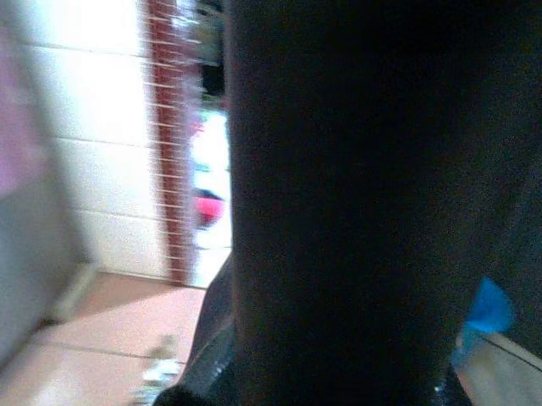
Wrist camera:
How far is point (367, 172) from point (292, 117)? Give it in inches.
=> The distance is about 0.7 inches.
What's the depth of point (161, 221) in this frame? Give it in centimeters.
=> 105.3 centimeters.
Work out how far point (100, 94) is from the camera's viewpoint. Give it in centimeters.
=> Maybe 89.5 centimeters.
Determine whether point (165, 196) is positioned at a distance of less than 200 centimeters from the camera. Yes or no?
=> Yes
